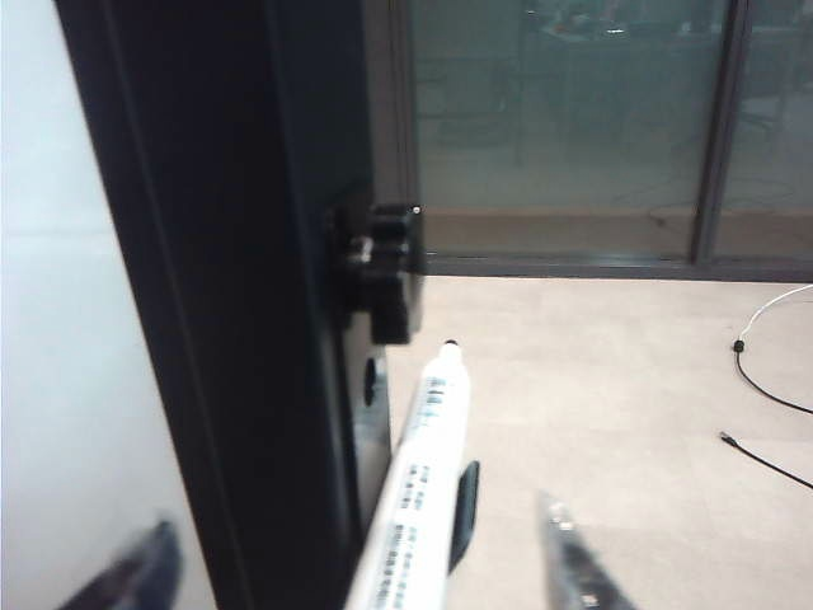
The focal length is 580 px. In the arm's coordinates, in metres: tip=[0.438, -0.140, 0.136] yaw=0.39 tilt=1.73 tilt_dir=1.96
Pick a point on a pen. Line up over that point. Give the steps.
Pen: pixel (419, 491)
Spot straight below the gripper: (359, 528)
Offset right in the picture ≈ 0.009 m
Offset up in the picture ≈ 0.012 m
Picture right, in the arm's axes = (cos(yaw), sin(yaw)) = (cos(0.39), sin(0.39)) = (0.925, 0.380)
Picture up, in the arm's axes = (-sin(yaw), cos(yaw)) = (-0.380, 0.925)
Move = offset right * picture right + offset up * picture up = 0.009 * (0.925, 0.380) + 0.012 * (-0.380, 0.925) = (0.004, 0.015) m
New position = tip + move = (0.438, -0.140) + (0.004, 0.015) = (0.442, -0.125) m
Distance to move = sqrt(0.004^2 + 0.015^2) = 0.016 m
Lined up to begin with (within 0.02 m)? 0.016 < 0.02, so yes
